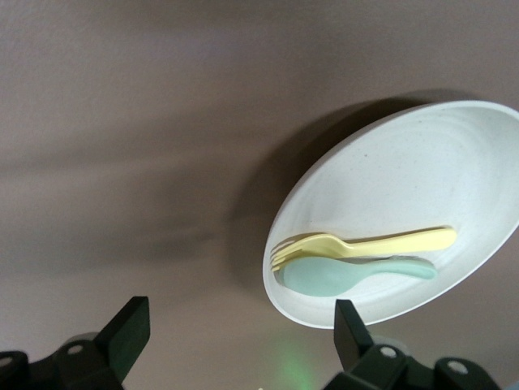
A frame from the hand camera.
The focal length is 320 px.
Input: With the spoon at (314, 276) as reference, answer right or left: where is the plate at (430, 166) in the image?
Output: right
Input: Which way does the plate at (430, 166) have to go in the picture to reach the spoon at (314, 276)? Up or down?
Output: down
